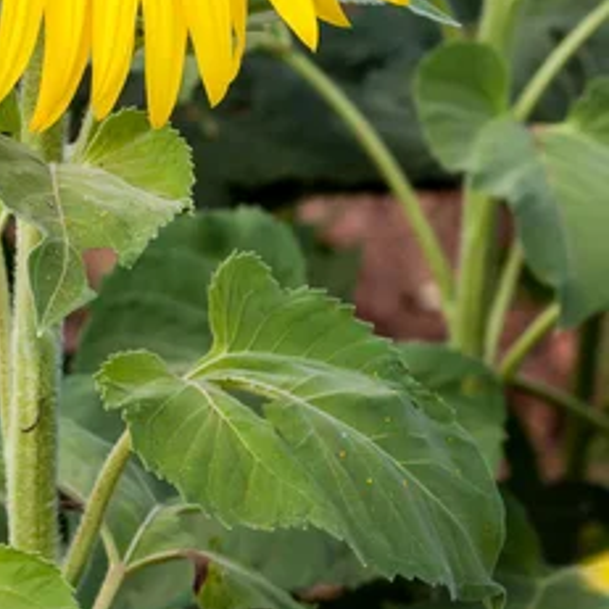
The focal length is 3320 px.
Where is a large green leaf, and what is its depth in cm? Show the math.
Position in the image: (315, 433)
Endpoints: (125, 354), (499, 544)
Apparent span = √((499 − 125)² + (544 − 354)²) = 419 px
Physical span ≈ 9.6 cm
Depth = focal length × physical span ÷ apparent span = 3320 × 9.6 ÷ 419 = 76.1 cm
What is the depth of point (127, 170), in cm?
75.3
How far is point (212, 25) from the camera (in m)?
0.758
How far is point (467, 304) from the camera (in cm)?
102.7
